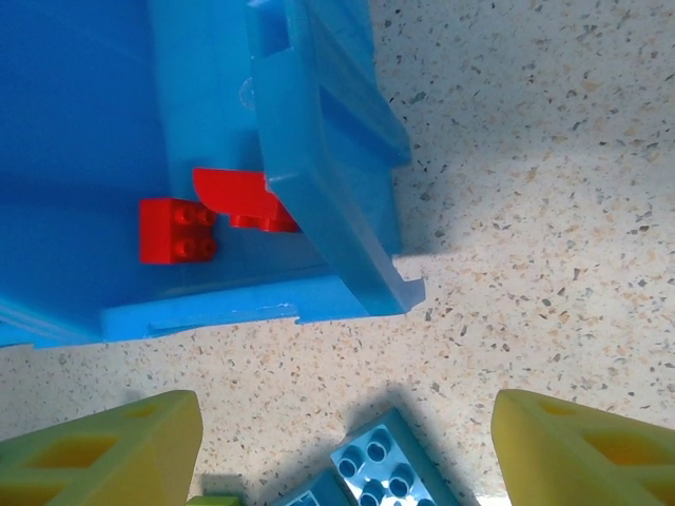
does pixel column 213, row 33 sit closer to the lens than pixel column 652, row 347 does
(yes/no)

No

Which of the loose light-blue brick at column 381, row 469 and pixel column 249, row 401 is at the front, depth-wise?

The loose light-blue brick at column 381, row 469

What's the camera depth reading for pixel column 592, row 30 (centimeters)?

15.6 cm

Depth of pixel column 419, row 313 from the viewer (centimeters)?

18.5 cm

